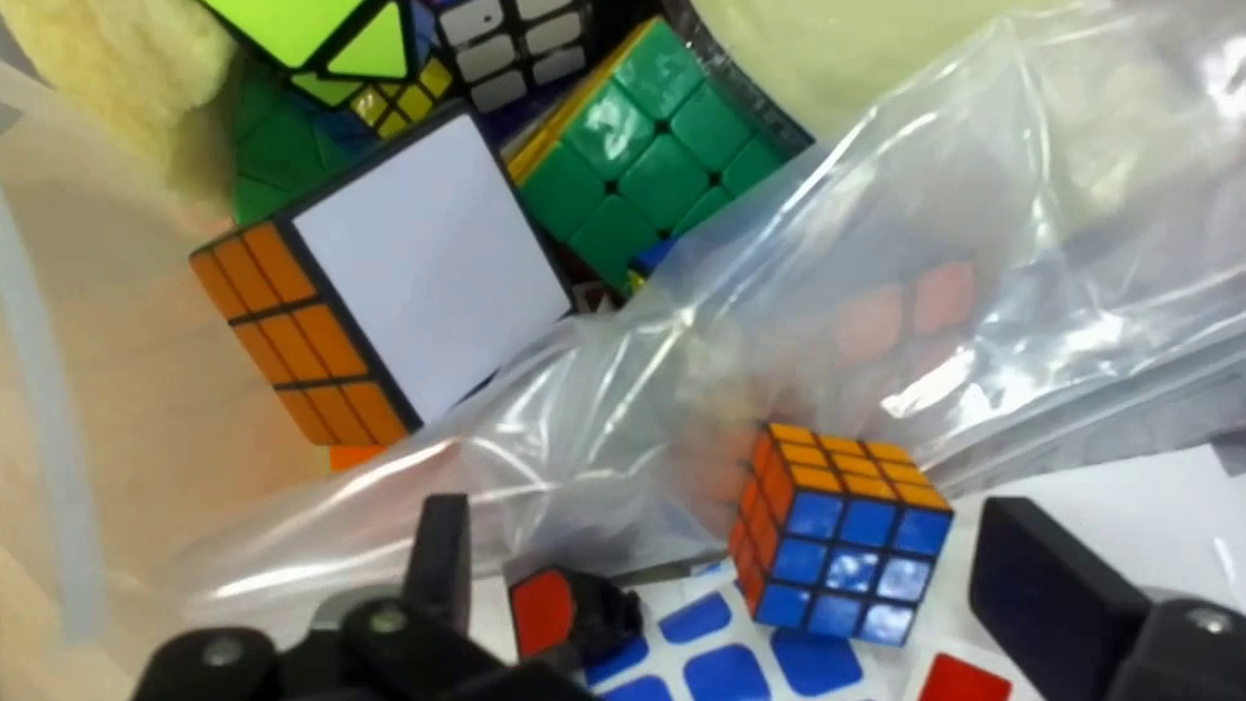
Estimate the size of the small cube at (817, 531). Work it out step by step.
True span ≈ 3.7 cm
Edge pixels: (738, 516), (937, 556)
Span in the image = √((937 − 738)² + (556 − 516)²) = 203 px
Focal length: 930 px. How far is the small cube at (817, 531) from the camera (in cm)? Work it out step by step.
Distance from the camera = focal length × true span / span in the image = 930 × 3.7 / 203 = 17.0 cm
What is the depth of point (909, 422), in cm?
19.5
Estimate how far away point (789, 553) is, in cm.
16.7
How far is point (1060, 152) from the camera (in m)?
0.18
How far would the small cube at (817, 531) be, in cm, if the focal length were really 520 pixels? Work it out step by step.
Distance from the camera = focal length × true span / span in the image = 520 × 3.7 / 203 = 9.5 cm
